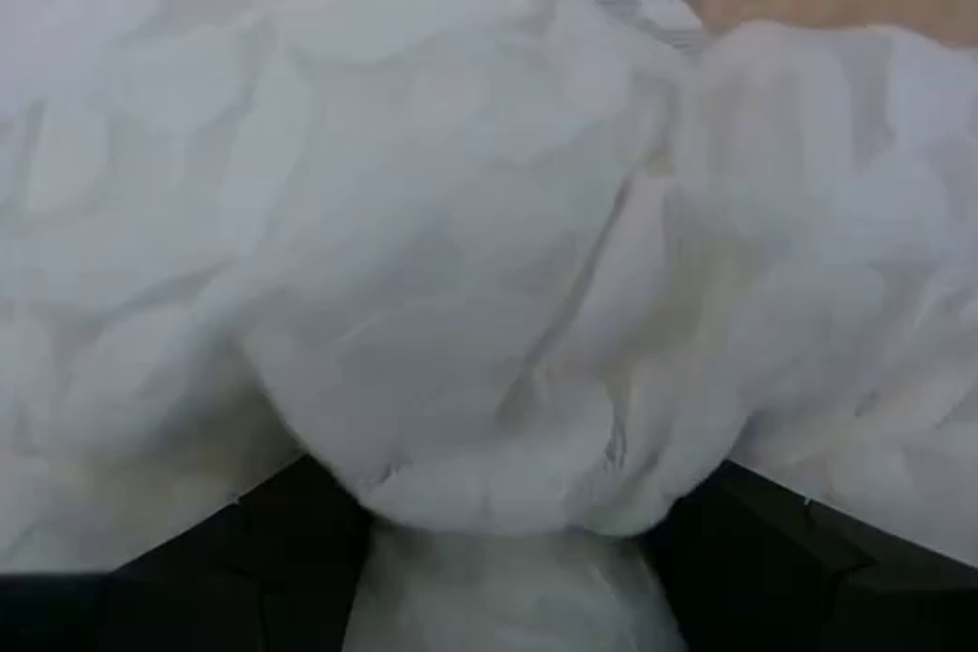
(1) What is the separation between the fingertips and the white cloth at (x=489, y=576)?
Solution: 29 millimetres.
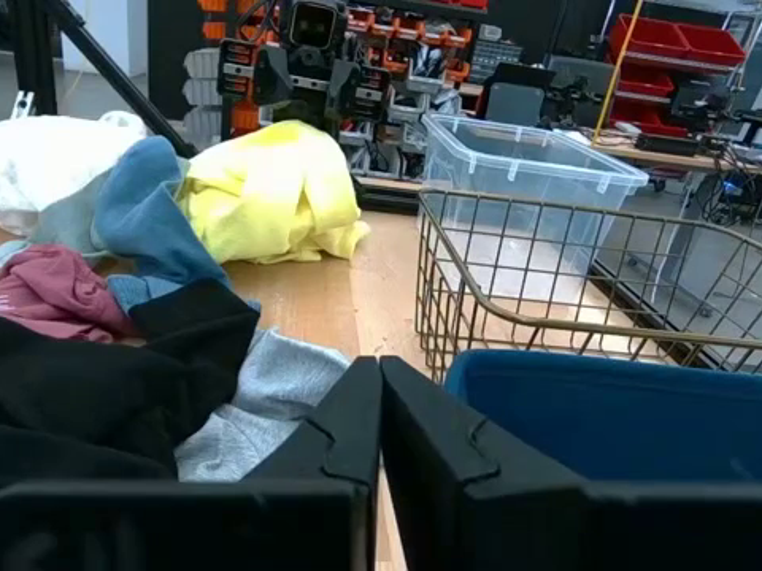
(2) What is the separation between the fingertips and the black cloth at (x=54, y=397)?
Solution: 205 millimetres.
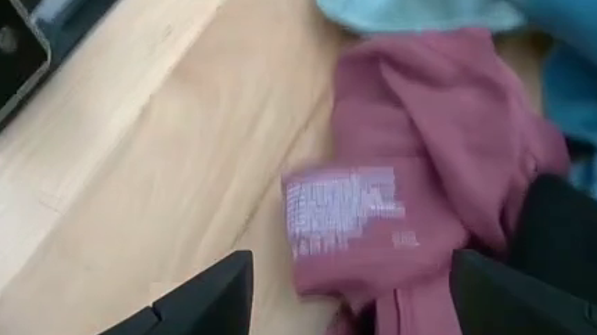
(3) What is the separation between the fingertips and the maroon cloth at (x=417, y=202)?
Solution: 62 millimetres.
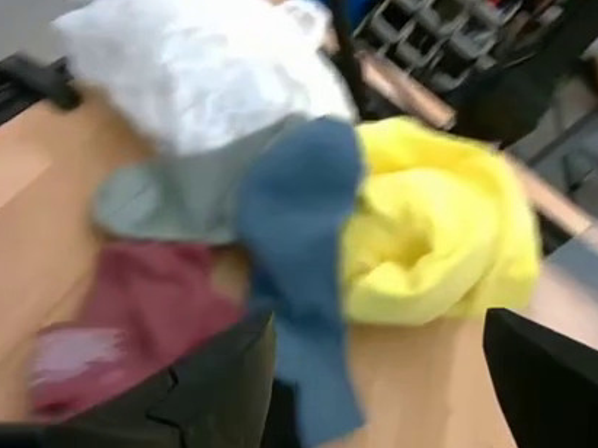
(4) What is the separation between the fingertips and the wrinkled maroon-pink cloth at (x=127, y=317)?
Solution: 212 millimetres.
